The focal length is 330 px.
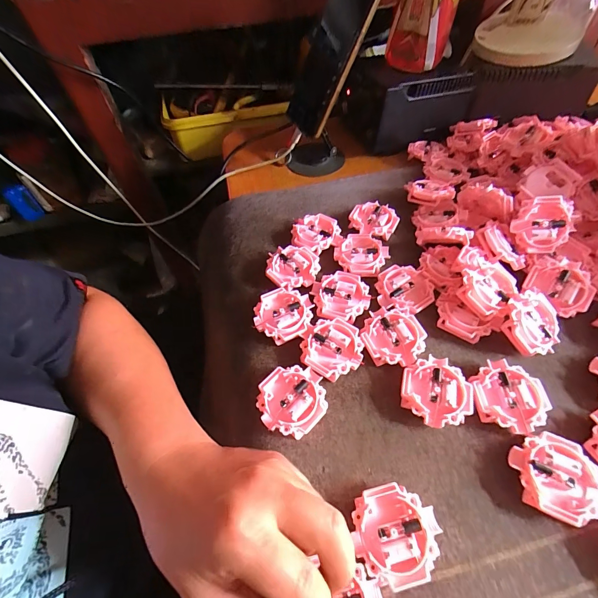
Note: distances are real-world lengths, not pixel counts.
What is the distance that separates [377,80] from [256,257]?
0.312 metres

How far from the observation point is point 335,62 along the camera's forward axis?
0.413 meters

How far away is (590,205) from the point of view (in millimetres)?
346

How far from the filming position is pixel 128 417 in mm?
237

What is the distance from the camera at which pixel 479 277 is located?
0.299 metres

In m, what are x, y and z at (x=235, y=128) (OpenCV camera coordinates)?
(-0.106, -0.286, 0.551)

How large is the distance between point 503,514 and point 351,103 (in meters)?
0.530

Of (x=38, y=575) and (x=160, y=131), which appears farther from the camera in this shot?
(x=160, y=131)

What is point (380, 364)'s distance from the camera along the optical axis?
279 millimetres

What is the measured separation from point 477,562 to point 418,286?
0.210m

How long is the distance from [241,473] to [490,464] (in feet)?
0.595

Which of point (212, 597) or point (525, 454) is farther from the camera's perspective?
point (525, 454)

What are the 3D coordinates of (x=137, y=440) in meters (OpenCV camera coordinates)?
(-0.110, 0.096, 0.223)

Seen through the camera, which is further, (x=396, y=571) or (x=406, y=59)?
(x=406, y=59)

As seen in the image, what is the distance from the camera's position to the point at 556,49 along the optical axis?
1.447ft

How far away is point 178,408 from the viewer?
0.251 m

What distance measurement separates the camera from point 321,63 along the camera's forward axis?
41.6cm

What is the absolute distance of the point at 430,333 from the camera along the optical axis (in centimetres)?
30.2

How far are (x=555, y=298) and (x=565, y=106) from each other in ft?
1.108

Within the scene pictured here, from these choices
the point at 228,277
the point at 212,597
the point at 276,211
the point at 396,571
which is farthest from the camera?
the point at 276,211

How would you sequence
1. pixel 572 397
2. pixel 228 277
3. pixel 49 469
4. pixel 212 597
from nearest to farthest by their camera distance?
pixel 212 597 → pixel 49 469 → pixel 572 397 → pixel 228 277

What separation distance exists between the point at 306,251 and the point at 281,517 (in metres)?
0.237

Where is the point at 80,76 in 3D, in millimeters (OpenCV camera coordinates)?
(-280, -285, 421)
